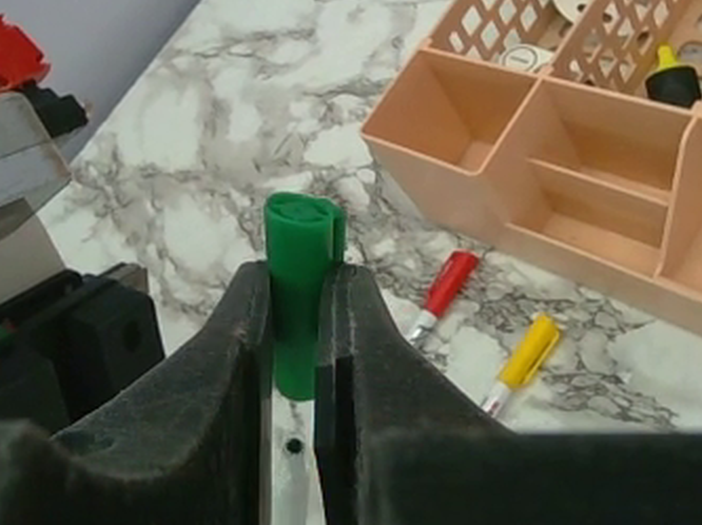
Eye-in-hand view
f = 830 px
Taking depth into account, point (x=83, y=108) and point (x=9, y=306) are 54 millimetres apart.
Relative to the camera, point (x=585, y=239) sits at a depth of 438 millimetres.
In camera coordinates, point (x=83, y=108) has a depth of 195 millimetres.
